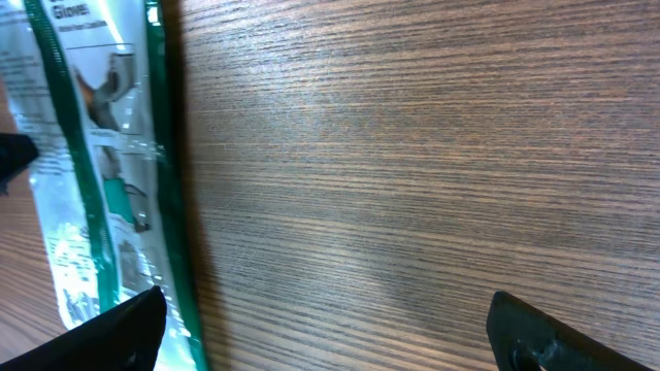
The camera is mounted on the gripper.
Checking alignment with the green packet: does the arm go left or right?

left

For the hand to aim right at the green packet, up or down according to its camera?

up

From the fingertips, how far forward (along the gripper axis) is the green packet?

9.5 cm

